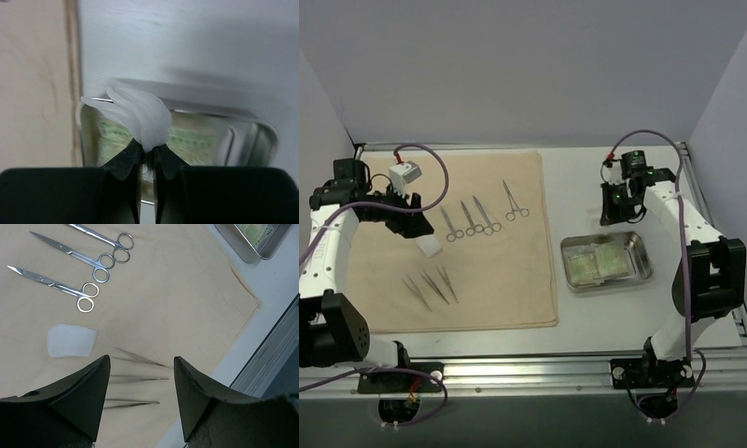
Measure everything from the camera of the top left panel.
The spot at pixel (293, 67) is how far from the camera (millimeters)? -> About 200 mm
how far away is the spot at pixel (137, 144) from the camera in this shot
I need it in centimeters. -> About 11.5 cm
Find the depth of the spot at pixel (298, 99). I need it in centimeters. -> About 21.1 cm
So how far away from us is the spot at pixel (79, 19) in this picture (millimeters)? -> About 223 mm
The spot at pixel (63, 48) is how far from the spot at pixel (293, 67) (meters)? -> About 0.276 m
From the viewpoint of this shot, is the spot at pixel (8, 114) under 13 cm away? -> No
